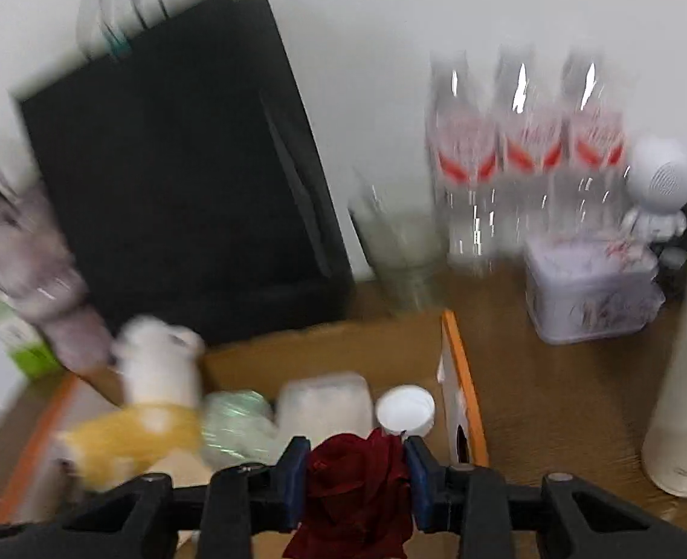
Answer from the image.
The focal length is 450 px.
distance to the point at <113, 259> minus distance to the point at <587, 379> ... 9.9 centimetres.
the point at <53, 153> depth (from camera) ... 34.6 centimetres.
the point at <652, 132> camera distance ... 37.4 centimetres.
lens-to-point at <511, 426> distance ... 28.6 centimetres.
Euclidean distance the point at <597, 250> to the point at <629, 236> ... 4.5 centimetres.
